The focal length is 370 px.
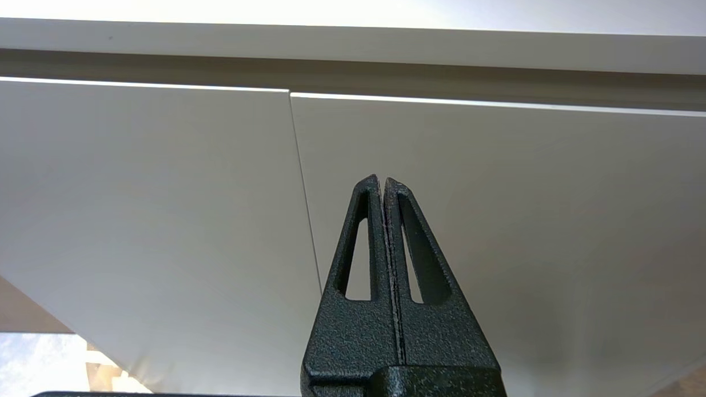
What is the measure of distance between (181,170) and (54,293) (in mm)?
449

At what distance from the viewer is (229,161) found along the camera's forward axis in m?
0.353

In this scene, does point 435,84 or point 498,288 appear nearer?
point 435,84

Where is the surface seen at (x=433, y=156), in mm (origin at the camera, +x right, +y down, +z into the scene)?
(68, -36, 318)

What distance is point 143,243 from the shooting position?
47.1 centimetres

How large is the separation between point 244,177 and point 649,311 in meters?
0.486

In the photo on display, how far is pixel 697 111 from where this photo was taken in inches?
10.65

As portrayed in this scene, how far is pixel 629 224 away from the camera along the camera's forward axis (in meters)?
0.342

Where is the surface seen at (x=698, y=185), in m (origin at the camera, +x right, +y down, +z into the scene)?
(0.284, -0.010, 0.303)

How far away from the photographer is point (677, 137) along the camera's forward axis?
277mm

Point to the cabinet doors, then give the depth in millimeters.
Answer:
(157, 191), 397 millimeters

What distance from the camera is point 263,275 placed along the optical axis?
48.7 cm

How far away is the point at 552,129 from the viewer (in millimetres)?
287

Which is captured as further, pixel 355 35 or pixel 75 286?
pixel 75 286

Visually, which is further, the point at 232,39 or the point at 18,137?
the point at 18,137

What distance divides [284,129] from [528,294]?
1.123 ft

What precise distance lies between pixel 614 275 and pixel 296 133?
365 mm

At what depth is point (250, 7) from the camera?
0.916 feet
